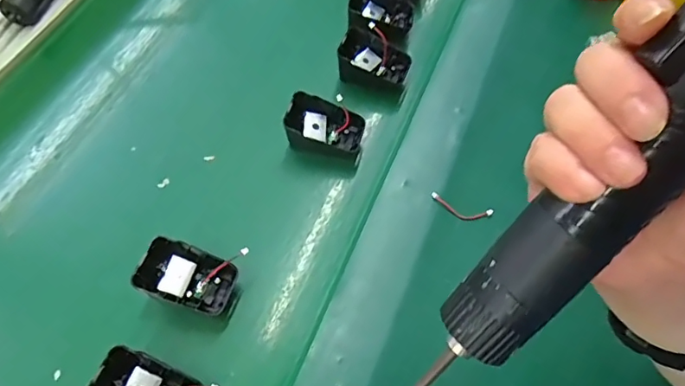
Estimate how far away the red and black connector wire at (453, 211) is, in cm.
42.5
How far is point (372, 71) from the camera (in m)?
0.469
